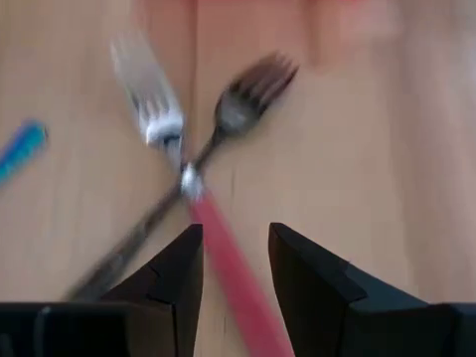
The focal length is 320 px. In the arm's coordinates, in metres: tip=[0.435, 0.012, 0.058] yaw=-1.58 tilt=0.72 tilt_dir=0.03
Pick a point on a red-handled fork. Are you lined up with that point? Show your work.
Red-handled fork: pixel (222, 248)
Where the gripper would land, going straight down: (233, 257)
Gap right in the picture ≈ -0.006 m
Gap up in the picture ≈ 0.005 m
Picture right, in the arm's axes = (cos(yaw), sin(yaw)) = (cos(-1.58), sin(-1.58)) = (-0.009, -1.000)
Picture up, in the arm's axes = (-sin(yaw), cos(yaw)) = (1.000, -0.009)
Move = gap right × picture right + gap up × picture up = -0.006 × (-0.009, -1.000) + 0.005 × (1.000, -0.009) = (0.005, 0.006) m
Target = tip + move = (0.435, 0.012) + (0.005, 0.006) = (0.440, 0.018) m
Distance to move = √(0.005² + 0.006²) = 0.008 m
Lined up (within 0.02 m)? 0.008 < 0.02, so yes
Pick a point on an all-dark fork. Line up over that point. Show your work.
All-dark fork: pixel (232, 113)
Where the gripper would land, going straight down: (233, 257)
Gap right in the picture ≈ 0.000 m
Gap up in the picture ≈ 0.076 m
Picture right, in the arm's axes = (cos(yaw), sin(yaw)) = (cos(-1.58), sin(-1.58)) = (-0.009, -1.000)
Picture up, in the arm's axes = (-sin(yaw), cos(yaw)) = (1.000, -0.009)
Move = gap right × picture right + gap up × picture up = 0.000 × (-0.009, -1.000) + 0.076 × (1.000, -0.009) = (0.076, -0.001) m
Target = tip + move = (0.435, 0.012) + (0.076, -0.001) = (0.511, 0.011) m
Distance to move = √(0.076² + (-0.001)²) = 0.076 m
Lined up to begin with (within 0.02 m)? 0.076 ≥ 0.02, so no
